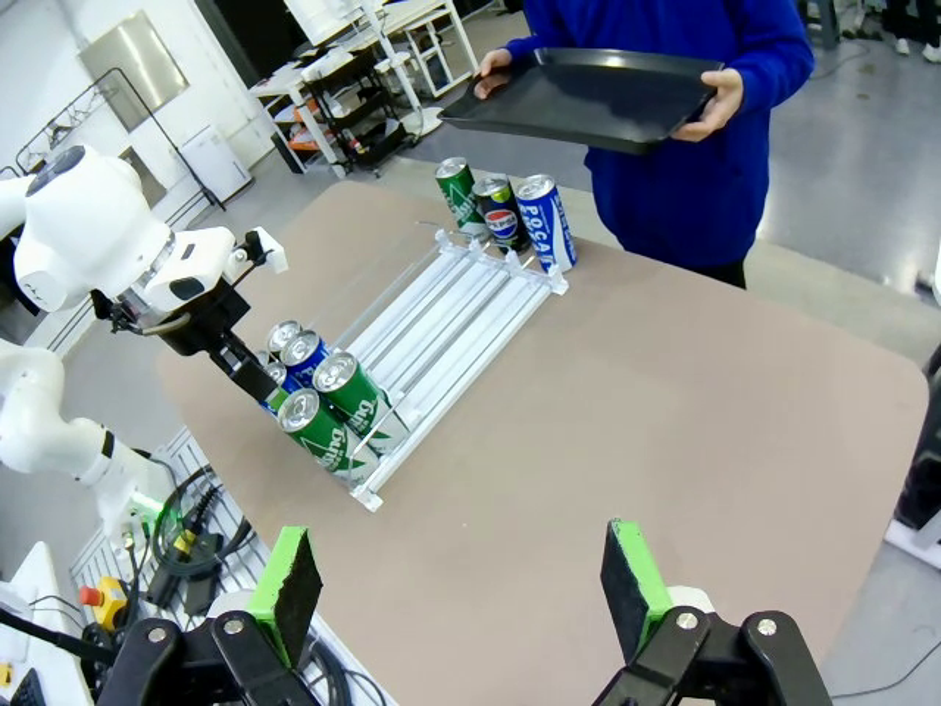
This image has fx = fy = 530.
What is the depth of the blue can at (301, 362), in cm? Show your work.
Actual size ≈ 5.1 cm
Edges: (290, 374), (322, 342)
Size in pixels = √((322 - 290)² + (374 - 342)²) = 45 px
Distance = focal length × actual size / size in pixels = 530 × 5.1 / 45 = 60.1 cm
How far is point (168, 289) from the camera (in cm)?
40.5
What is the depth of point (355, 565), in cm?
55.1
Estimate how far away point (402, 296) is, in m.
0.788
